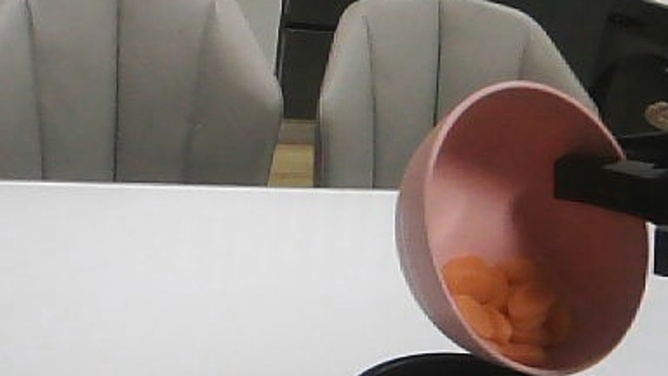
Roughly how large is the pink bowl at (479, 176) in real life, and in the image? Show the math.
True span: about 12.5 cm
Edge pixels: (474, 94), (565, 373)
Span in pixels = sqrt((565 - 474)^2 + (373 - 94)^2) = 293 px
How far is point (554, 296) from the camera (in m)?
0.407
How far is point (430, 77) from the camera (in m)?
1.361
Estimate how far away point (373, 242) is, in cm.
83.5
